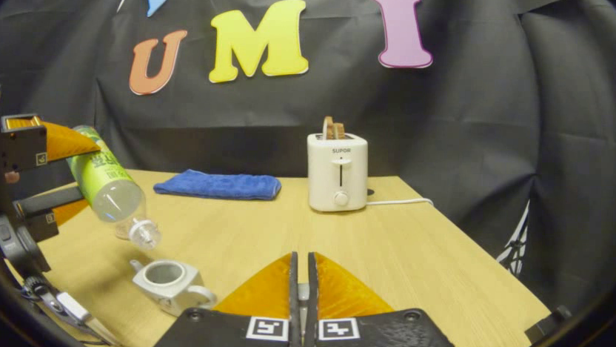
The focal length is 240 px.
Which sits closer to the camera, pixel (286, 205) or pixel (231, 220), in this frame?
pixel (231, 220)
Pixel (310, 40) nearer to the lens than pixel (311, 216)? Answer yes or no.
no
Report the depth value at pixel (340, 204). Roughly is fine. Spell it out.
forty-eight centimetres
